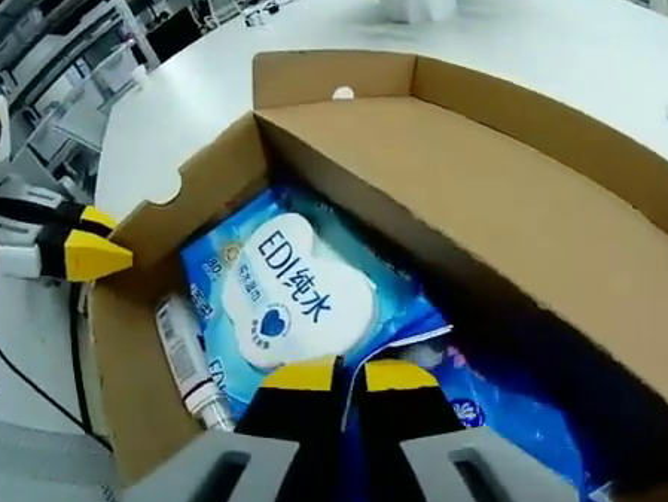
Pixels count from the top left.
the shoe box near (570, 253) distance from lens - 0.09 meters.
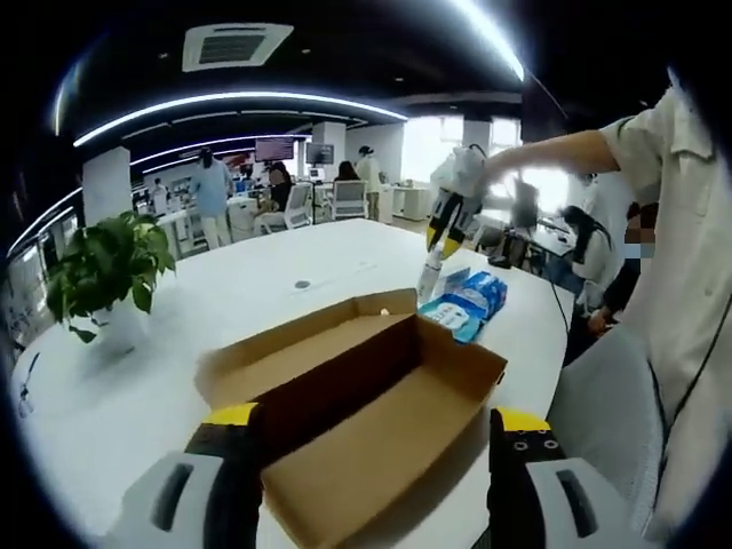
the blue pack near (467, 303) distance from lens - 0.50 meters.
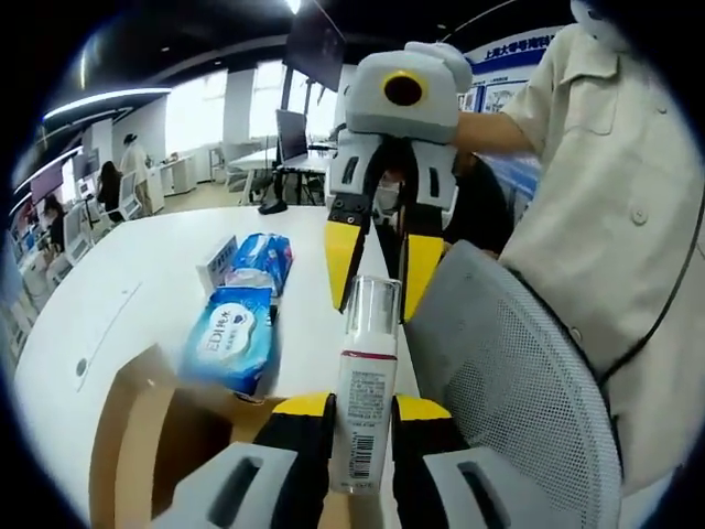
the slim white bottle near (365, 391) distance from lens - 0.10 meters.
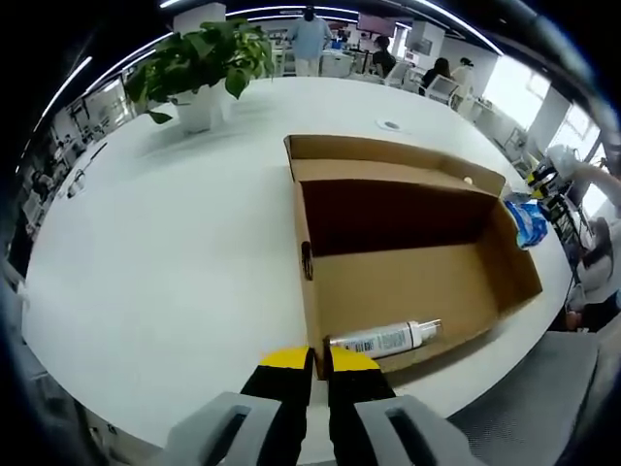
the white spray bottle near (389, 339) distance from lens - 0.17 meters.
